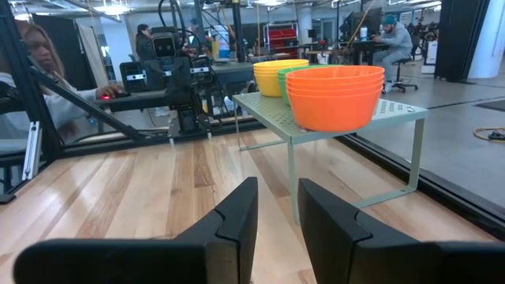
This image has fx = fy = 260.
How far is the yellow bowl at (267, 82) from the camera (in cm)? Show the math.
True span ≈ 4.1 cm
Edges: (268, 76), (268, 95)
Span in pixels = 95 - 76 = 19 px
Depth = focal length × true span / span in pixels = 260 × 4.1 / 19 = 56.1 cm
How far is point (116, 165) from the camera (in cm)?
61.6
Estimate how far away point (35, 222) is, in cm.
42.0
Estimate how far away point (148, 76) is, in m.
0.54
